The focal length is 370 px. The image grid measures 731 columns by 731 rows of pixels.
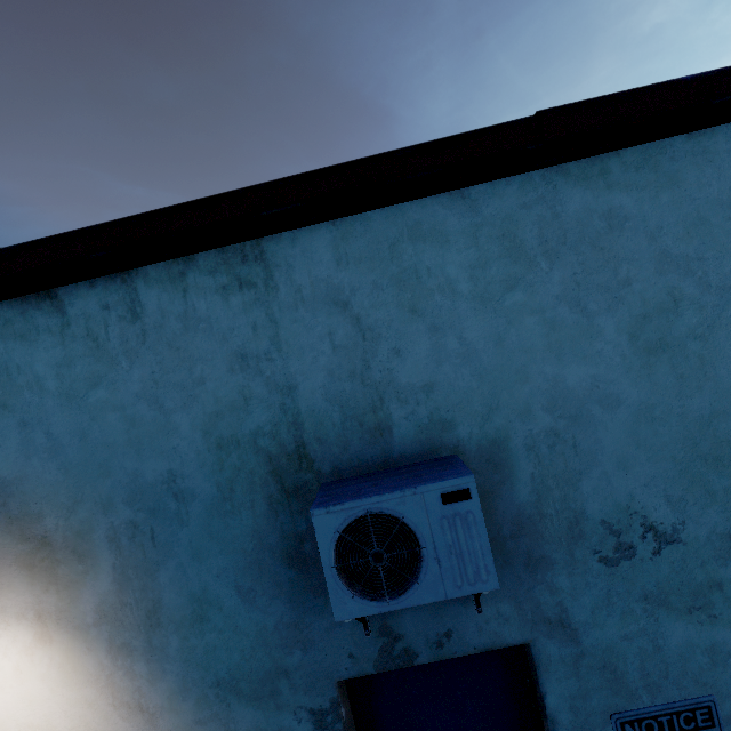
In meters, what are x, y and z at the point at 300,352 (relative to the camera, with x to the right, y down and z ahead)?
(-0.37, -0.08, 2.12)

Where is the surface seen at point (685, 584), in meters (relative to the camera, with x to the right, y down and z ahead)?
(1.79, 1.22, 2.04)

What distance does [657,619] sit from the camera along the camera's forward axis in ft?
6.73

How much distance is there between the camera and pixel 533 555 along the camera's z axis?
2.08 metres

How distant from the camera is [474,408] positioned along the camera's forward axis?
6.85 feet

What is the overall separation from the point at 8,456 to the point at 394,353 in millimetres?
2383

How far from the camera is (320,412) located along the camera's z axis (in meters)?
2.12

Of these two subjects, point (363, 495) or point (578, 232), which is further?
point (578, 232)

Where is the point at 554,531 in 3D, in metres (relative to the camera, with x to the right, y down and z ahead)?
(1.07, 0.94, 2.07)

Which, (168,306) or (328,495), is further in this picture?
(168,306)

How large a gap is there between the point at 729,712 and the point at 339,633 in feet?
7.25

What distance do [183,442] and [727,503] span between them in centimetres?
310

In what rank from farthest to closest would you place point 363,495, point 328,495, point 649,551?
1. point 649,551
2. point 328,495
3. point 363,495

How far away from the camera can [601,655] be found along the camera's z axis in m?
2.06

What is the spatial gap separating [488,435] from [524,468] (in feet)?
0.91

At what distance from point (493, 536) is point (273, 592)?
1.32 meters

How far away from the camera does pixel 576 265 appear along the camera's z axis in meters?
2.07

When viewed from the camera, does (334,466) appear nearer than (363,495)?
No

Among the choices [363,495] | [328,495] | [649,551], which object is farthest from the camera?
[649,551]

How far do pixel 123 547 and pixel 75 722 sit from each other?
3.55ft

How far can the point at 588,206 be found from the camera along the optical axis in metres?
2.07

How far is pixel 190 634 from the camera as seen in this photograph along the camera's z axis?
2.15 metres

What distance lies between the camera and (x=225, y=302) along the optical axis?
7.02 ft
